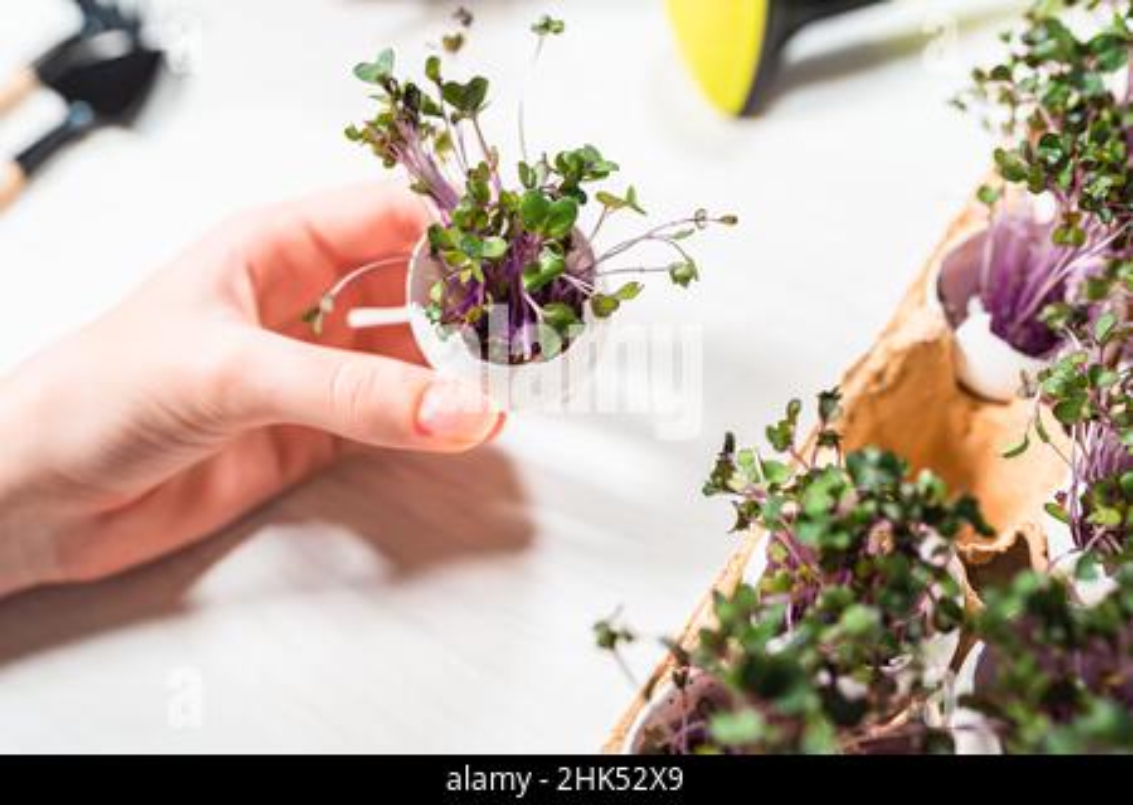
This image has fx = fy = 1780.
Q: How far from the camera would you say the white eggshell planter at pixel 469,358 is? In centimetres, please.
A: It's 37.2 cm away.
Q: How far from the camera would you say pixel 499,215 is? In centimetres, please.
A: It's 34.7 cm away.
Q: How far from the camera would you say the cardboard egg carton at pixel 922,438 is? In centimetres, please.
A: It's 41.8 cm away.
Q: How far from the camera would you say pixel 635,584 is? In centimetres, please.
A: It's 41.9 cm away.
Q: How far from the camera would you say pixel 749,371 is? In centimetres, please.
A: It's 44.3 cm away.
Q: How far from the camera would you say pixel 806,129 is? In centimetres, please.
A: It's 48.2 cm away.
